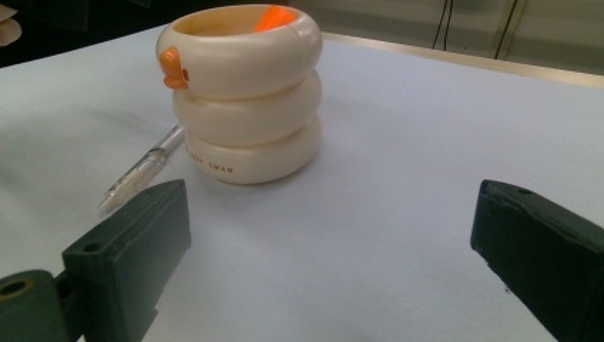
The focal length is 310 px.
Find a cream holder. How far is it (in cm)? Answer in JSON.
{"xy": [242, 76], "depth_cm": 16.4}
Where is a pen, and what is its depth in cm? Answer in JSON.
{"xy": [134, 180], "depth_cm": 21.5}
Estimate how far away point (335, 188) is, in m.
0.212
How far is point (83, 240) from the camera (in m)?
0.062
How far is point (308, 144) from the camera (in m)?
0.217
